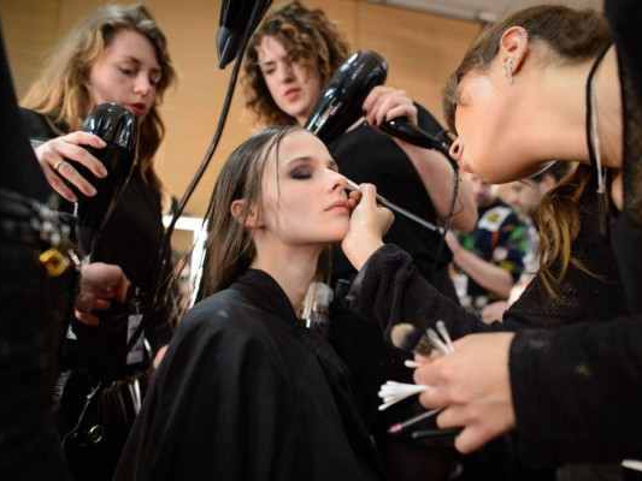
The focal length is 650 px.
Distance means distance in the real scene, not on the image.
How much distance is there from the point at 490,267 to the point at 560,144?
1786mm

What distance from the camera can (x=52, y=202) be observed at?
0.58 metres

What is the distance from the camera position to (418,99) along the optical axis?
12.7 ft

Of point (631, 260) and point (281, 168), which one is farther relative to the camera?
point (281, 168)

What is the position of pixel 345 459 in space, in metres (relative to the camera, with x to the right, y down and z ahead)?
(0.04, 0.35, 1.04)

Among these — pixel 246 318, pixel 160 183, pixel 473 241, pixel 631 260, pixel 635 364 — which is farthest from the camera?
pixel 473 241

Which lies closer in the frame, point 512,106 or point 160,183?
point 512,106

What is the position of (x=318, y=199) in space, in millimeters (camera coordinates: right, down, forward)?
(-4, -77, 1210)

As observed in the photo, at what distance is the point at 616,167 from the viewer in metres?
0.72

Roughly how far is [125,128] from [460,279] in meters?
1.98

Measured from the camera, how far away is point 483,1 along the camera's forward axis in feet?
12.3

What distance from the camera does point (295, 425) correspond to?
103 centimetres

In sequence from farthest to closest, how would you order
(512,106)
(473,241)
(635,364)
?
(473,241), (512,106), (635,364)

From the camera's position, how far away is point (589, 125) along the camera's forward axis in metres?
0.70

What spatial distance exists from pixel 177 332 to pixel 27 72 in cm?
259

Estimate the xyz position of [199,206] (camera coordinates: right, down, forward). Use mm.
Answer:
(-400, -113, 2148)

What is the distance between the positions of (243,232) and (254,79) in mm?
648

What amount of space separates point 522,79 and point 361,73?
59 cm

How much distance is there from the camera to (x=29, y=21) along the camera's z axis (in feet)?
10.6

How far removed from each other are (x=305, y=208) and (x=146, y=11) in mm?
783

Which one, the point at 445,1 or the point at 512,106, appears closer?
the point at 512,106

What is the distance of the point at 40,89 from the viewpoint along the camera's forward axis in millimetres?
1511

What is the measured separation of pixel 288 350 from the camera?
3.79 ft
